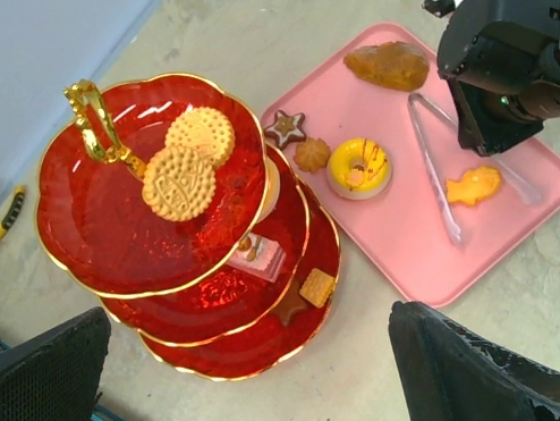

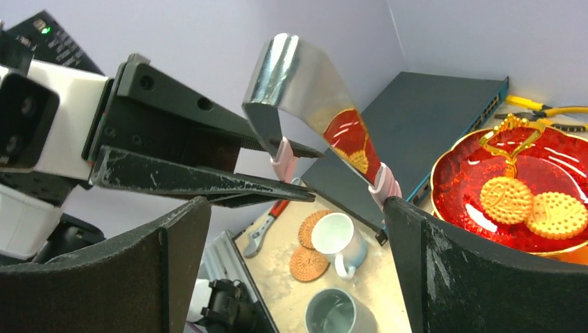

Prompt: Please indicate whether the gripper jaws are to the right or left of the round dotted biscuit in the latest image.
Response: Left.

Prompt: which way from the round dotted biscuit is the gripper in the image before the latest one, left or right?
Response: Right.

